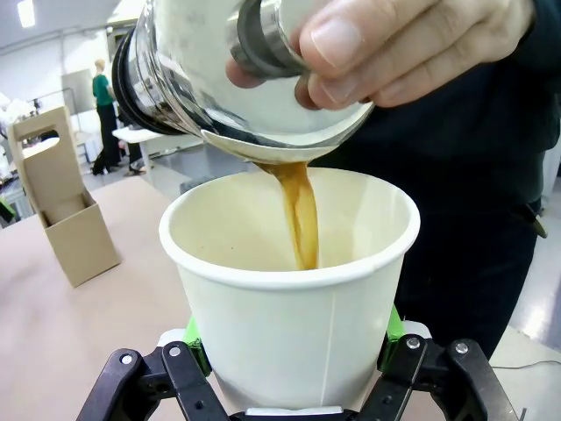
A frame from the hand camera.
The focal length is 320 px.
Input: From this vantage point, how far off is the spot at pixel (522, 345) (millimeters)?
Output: 1000 mm
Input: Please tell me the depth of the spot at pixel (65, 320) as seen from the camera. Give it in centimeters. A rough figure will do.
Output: 30 cm
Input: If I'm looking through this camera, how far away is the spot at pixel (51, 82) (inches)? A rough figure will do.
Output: 166 in
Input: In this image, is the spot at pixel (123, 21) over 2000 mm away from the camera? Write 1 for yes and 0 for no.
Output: 1
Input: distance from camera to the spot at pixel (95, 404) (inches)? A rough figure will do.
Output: 3 in
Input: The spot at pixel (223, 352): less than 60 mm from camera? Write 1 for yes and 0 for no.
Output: 0
